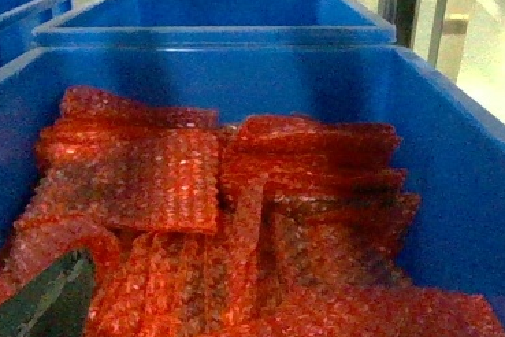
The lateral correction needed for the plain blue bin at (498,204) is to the right.
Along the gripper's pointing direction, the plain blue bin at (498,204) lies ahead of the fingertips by 6 in.
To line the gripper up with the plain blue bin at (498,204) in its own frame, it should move 5 in right and 4 in down.
